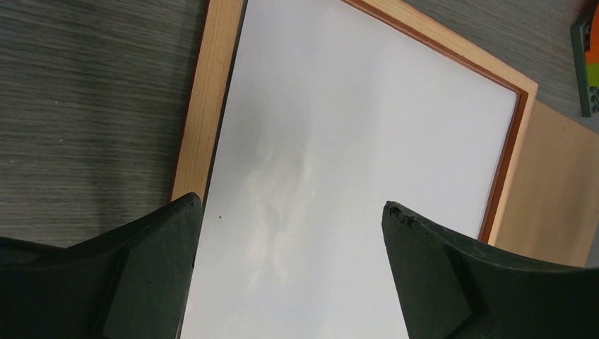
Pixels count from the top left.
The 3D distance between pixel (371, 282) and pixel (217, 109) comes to 20 cm.
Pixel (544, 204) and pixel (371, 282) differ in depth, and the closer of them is pixel (371, 282).
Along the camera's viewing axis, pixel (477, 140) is 31 cm out.
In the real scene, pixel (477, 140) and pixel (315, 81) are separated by 20 cm, point to point.
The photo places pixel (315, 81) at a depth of 22 cm.
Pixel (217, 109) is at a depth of 18 cm.
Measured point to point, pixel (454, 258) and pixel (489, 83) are 28 cm apart.
